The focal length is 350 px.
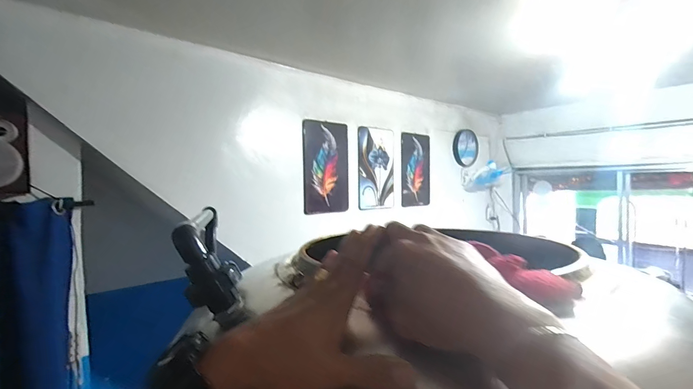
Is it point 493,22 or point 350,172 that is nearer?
point 350,172

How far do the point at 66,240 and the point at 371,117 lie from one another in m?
1.595

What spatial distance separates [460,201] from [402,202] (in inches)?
28.06

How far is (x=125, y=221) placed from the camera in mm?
1406

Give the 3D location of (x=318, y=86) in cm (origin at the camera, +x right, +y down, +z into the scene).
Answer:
(-15.3, -57.9, 187.4)

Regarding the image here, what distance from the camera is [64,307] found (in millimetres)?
1238

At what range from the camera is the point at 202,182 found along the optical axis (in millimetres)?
1669

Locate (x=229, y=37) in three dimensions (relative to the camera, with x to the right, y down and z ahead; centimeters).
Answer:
(-55.7, -74.9, 165.6)

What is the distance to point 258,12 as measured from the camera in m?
1.719

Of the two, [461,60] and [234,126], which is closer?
[234,126]

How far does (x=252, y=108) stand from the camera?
1.708m

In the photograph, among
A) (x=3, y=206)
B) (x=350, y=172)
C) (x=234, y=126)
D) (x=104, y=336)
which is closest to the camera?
(x=3, y=206)

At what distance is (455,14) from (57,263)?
2563mm

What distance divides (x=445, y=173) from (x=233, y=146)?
1648 millimetres

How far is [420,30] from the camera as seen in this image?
7.832 feet

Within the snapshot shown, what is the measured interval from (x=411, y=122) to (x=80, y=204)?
1900 mm

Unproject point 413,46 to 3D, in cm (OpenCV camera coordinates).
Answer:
(47.3, -104.3, 244.7)

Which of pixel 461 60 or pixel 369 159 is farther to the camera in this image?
pixel 461 60

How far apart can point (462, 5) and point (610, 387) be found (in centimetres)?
264.3

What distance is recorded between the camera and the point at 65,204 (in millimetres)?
1246

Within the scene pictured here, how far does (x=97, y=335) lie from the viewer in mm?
1338

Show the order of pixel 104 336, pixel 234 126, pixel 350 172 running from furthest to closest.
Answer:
pixel 350 172, pixel 234 126, pixel 104 336

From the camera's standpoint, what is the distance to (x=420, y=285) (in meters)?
0.271
